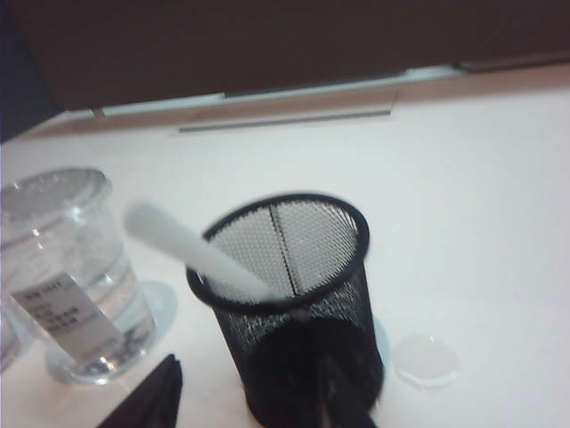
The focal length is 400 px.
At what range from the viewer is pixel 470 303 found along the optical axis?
0.263 m

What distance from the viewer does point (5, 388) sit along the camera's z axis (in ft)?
0.951

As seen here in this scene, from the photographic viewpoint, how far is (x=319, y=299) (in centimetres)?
16.5

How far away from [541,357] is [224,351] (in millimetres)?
189

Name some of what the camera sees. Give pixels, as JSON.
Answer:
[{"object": "black mesh pen holder", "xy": [289, 312]}]

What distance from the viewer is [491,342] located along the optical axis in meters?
0.237

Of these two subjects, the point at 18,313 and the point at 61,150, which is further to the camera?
the point at 61,150

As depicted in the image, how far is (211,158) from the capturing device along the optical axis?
22.65 inches

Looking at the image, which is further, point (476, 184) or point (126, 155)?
point (126, 155)

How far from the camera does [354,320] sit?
0.197 metres

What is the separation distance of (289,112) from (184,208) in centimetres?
28.5

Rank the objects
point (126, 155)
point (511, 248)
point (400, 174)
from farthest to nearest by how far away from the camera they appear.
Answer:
point (126, 155)
point (400, 174)
point (511, 248)

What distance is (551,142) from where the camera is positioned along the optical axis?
1.346 feet

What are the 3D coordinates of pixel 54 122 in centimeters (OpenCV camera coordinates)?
(-57.4, -22.0, 99.2)

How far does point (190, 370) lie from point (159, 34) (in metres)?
0.684

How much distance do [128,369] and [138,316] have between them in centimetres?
3.6

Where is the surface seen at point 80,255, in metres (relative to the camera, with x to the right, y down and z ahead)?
(-0.120, 0.024, 0.234)

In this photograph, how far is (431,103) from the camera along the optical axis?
1.859ft
